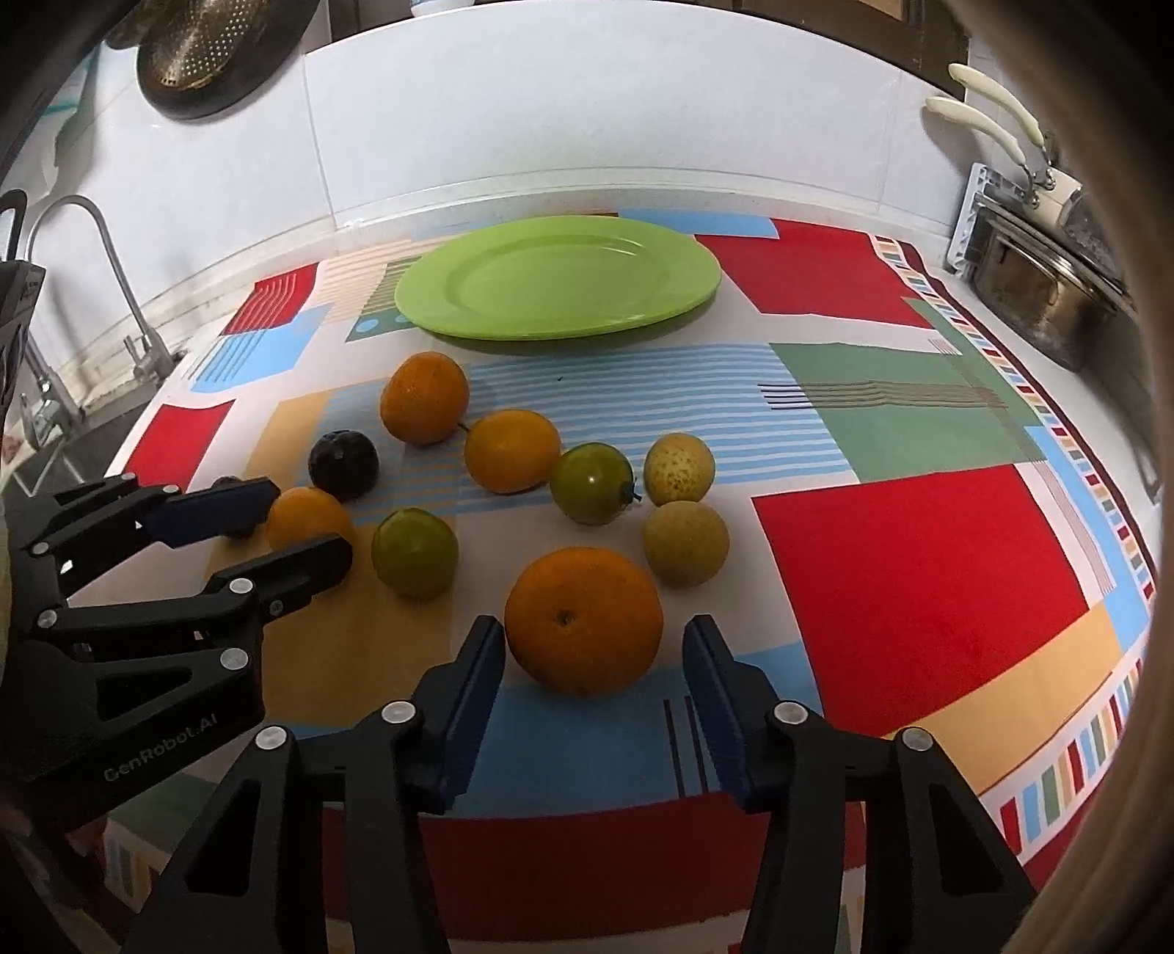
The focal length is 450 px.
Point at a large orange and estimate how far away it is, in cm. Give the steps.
Position in the image: (585, 617)
Endpoints: (505, 621), (663, 621)
Size in the image = 663 - 505 = 158 px
True size ≈ 4.0 cm
Distance = focal length · true size / size in the image = 450 · 4.0 / 158 = 11.4 cm
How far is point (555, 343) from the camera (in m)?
0.237
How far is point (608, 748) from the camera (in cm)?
11.3
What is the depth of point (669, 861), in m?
0.091
